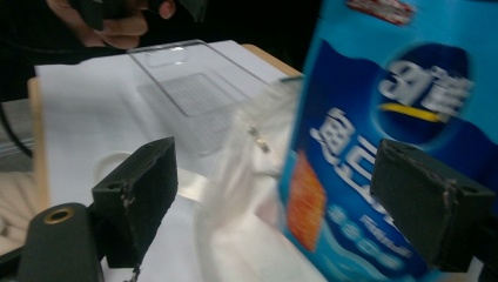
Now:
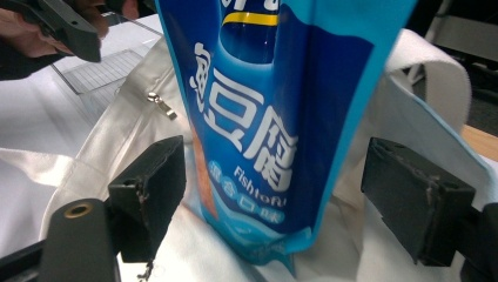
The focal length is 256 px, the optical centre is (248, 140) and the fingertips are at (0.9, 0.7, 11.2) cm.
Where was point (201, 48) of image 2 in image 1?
[337, 112]
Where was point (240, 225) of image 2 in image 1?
[346, 262]
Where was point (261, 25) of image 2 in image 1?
[423, 120]
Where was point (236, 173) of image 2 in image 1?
[362, 219]
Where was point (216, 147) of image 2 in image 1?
[344, 195]
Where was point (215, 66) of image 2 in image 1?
[361, 134]
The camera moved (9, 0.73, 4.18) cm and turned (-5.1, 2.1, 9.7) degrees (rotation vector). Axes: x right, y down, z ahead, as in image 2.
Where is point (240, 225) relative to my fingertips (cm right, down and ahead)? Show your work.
In image 1: (346, 262)
Lens distortion: small
Corrected for the turn = (346, 262) rotated by (5.1, -2.1, -9.7) degrees = (349, 217)
Shift in x = 349 − 240 = 109 px
Pixels from centre = 349 − 248 = 101 px
Depth = (focal length × move right − pixels from centre × move ahead) ÷ shift = (256 × 9 − 101 × 4.18) ÷ 109 = (2304 − 422.18) ÷ 109 = 1881.82 ÷ 109 = 17.3 cm
Right of the camera = (x − centre x) × depth ÷ focal length = (240 − 248) × 17.3 ÷ 256 = -0.5 cm
Down from the camera = (y − centre y) × depth ÷ focal length = (225 − 140) × 17.3 ÷ 256 = 5.7 cm
Offset = (right, down, depth) − fingertips = (-0.5, 5.7, 17.3) − (0.9, 0.7, 11.2) = (-1.4, 5.0, 6.1) cm
Would the fingertips close on that exact spot? no
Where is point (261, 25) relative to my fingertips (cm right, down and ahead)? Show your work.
In image 1: (423, 120)
Lens distortion: small
Corrected for the turn = (423, 120) rotated by (5.1, -2.1, -9.7) degrees = (405, 69)
Shift in x = 405 − 261 = 144 px
Pixels from centre = 405 − 248 = 157 px
Depth = (focal length × move right − pixels from centre × move ahead) ÷ shift = (256 × 9 − 157 × 4.18) ÷ 144 = (2304 − 656.26) ÷ 144 = 1647.74 ÷ 144 = 11.4 cm
Right of the camera = (x − centre x) × depth ÷ focal length = (261 − 248) × 11.4 ÷ 256 = 0.6 cm
Down from the camera = (y − centre y) × depth ÷ focal length = (25 − 140) × 11.4 ÷ 256 = -5.1 cm
Offset = (right, down, depth) − fingertips = (0.6, -5.1, 11.4) − (0.9, 0.7, 11.2) = (-0.3, -5.8, 0.2) cm
Would the fingertips close on that exact spot? no
